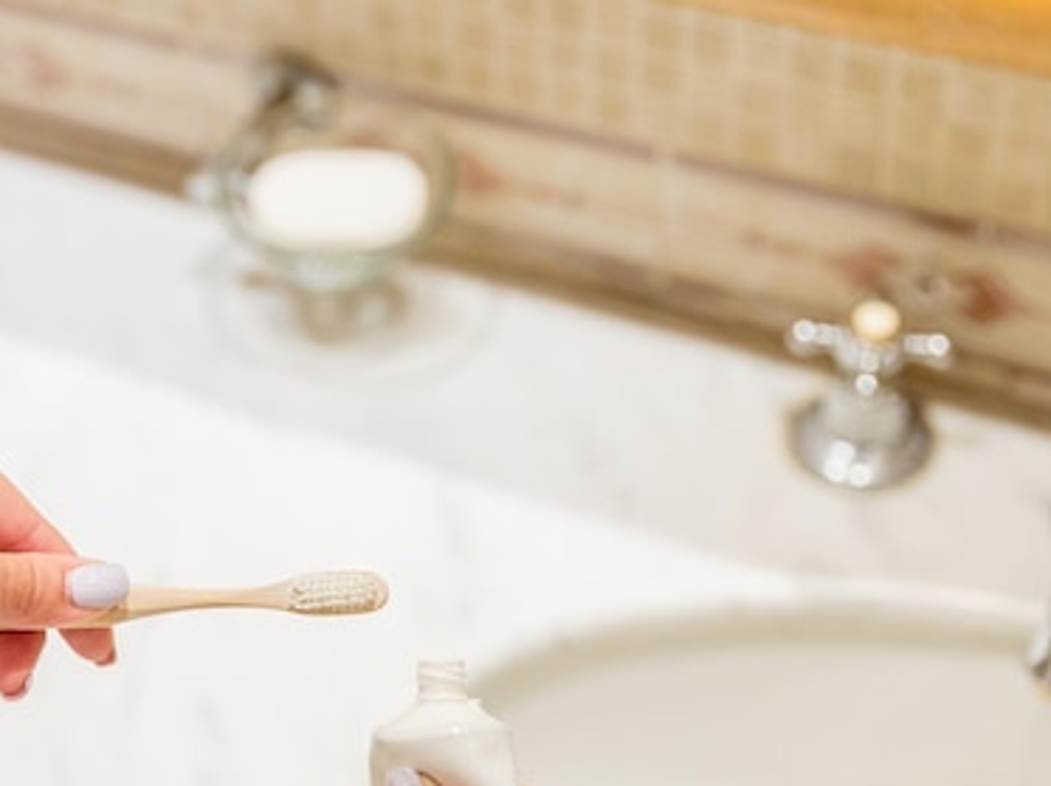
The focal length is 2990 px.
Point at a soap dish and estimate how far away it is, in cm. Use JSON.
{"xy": [328, 181], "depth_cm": 129.9}
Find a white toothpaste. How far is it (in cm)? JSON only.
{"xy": [466, 778], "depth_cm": 97.0}
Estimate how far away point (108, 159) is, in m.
1.434
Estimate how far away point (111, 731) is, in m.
1.189
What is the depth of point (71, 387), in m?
1.321
